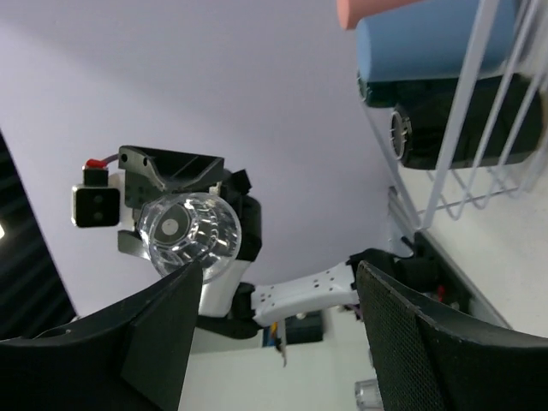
The image puts the point at column 502, row 134 at a depth of 28.8 cm.
The point at column 306, row 122 has a depth from the camera of 76.6 cm.
The additional distance from the camera to the point at column 175, row 95, beyond the point at column 362, row 295, is 60.7 cm.
Straight-line distance, the point at column 175, row 95 to the point at column 524, row 14: 63.2 cm.
Of the point at column 520, row 223 and the point at column 524, row 14, the camera is closer to the point at column 524, row 14.
The range from the camera to the point at column 495, row 235 is 41.1 cm.
